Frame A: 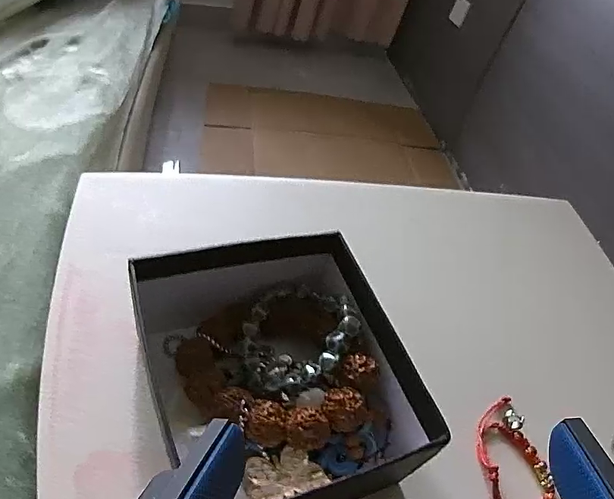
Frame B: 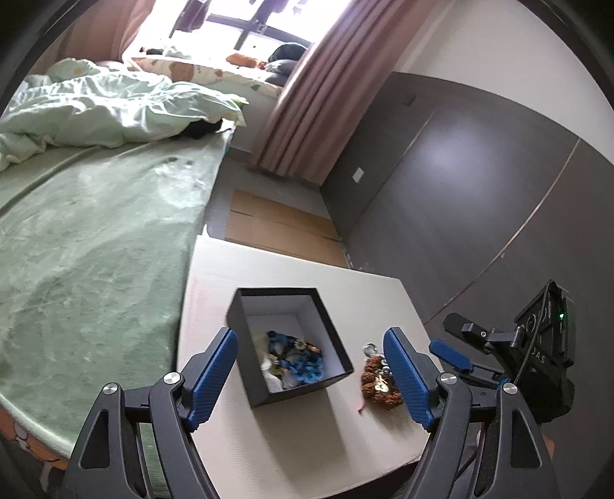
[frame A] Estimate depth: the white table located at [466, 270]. I'd estimate 12.2in.
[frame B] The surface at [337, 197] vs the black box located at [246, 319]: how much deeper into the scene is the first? Estimated 53.4in.
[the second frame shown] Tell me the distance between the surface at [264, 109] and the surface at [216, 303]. Around 61.8in.
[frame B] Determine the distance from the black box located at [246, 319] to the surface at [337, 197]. I get 58.0in.
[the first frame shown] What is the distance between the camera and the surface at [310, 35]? That's 60.8in.
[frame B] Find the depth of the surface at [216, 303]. Maybe 10.6in.
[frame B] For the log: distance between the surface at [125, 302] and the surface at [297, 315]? They're about 8.7in apart.
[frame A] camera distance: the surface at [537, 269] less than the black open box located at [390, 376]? no
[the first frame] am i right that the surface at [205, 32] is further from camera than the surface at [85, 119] yes
